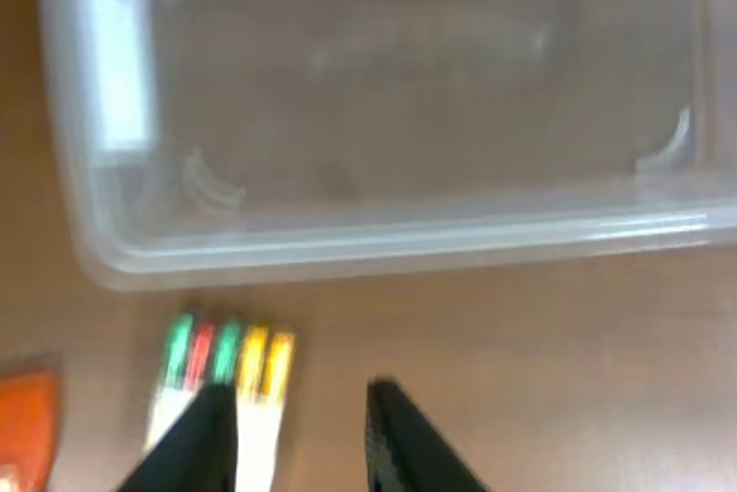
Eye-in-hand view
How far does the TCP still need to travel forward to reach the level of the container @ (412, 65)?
259 millimetres or so.
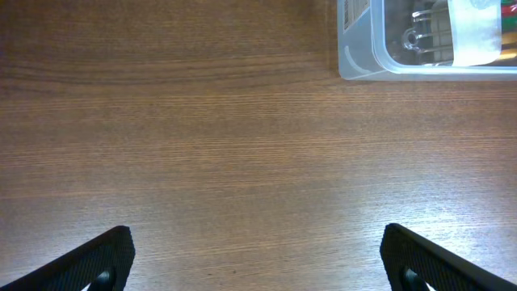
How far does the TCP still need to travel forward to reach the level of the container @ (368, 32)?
136 millimetres or so.
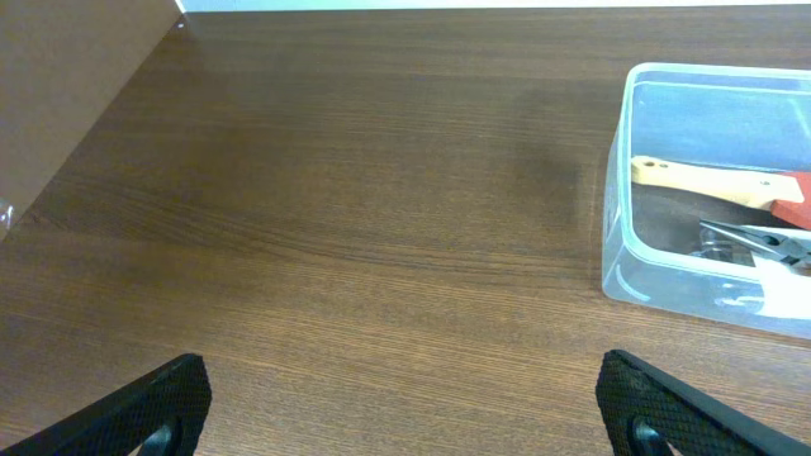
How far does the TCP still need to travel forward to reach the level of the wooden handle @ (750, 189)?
254 millimetres or so.
